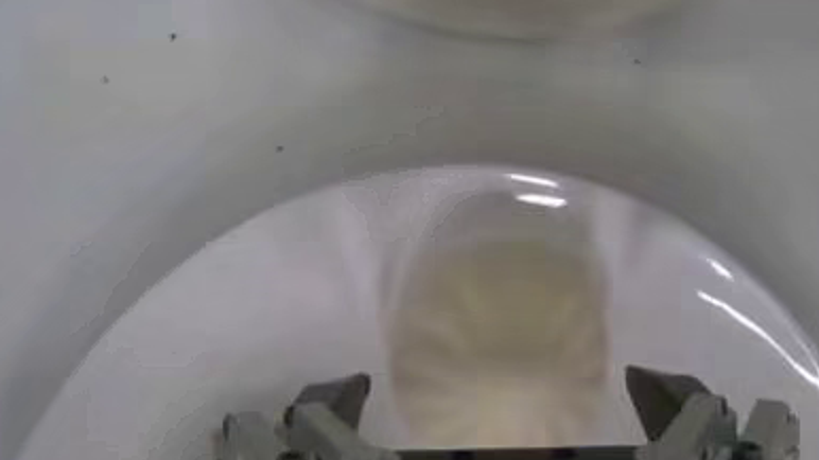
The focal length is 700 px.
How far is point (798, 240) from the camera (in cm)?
30.5
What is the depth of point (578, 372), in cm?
27.0
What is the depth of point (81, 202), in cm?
26.1
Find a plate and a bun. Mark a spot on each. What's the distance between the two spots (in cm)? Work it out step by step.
Plate: at (183, 386), depth ≈ 24.3 cm
Bun: at (499, 333), depth ≈ 26.7 cm
Gap in the image plane ≈ 11.2 cm
Depth gap = 26.7 - 24.3 = 2.4 cm
Straight-line distance = √(gap in the image plane² + depth gap²) = √(11.2² + 2.4²) = 11.5 cm
